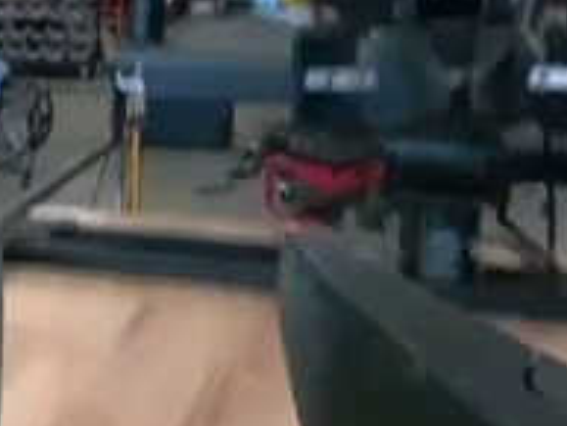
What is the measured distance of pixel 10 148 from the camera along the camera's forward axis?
13.547 feet

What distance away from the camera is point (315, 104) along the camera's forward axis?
704 mm

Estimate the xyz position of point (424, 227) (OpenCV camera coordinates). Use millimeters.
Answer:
(99, 9, 752)

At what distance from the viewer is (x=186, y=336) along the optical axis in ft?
2.084

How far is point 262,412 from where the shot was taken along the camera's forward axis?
0.556 meters

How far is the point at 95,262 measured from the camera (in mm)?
762

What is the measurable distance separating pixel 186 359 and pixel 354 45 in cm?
24.3

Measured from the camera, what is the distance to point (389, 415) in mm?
85

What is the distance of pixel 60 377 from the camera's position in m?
0.578

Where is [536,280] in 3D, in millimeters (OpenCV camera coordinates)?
(177, 46, 760)

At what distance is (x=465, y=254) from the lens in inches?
29.73

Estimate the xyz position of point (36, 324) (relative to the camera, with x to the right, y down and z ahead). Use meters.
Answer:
(-0.167, 0.077, 0.640)

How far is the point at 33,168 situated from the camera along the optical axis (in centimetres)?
397.8
